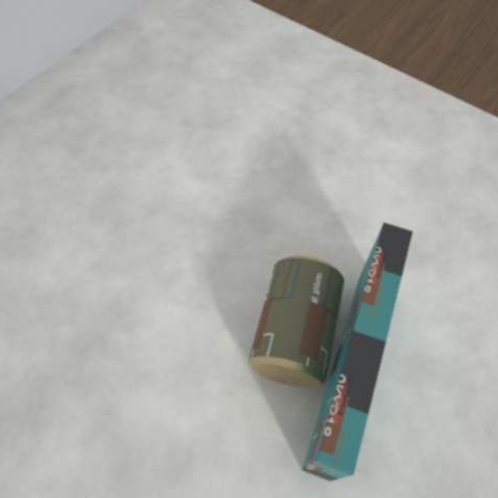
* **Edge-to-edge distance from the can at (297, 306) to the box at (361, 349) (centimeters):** 0.4 centimeters
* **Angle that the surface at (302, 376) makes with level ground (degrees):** 89 degrees
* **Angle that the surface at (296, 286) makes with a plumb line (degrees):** 76 degrees
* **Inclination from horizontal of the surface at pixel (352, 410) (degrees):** 0 degrees
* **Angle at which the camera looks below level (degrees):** 61 degrees
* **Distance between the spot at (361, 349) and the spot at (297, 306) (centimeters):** 8.6 centimeters
